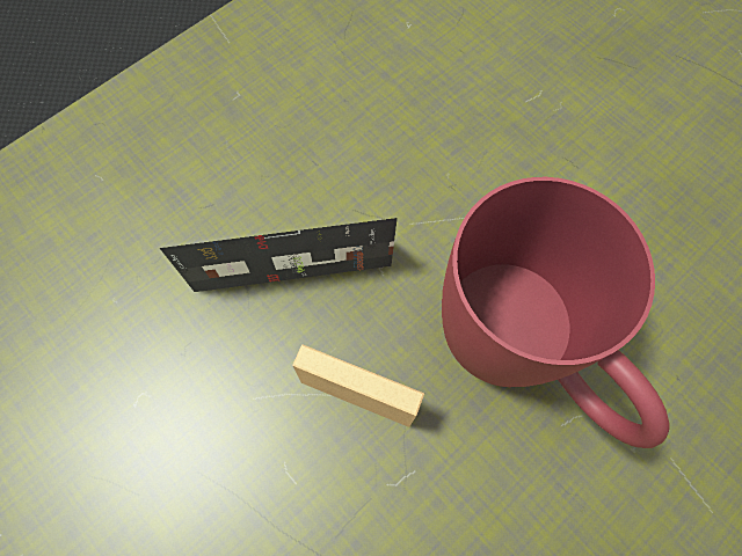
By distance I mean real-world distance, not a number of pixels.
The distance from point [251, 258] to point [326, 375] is 70 millimeters.
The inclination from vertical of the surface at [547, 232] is 4°.
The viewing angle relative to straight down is 20°.
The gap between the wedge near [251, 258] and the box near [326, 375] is 48 millimeters.
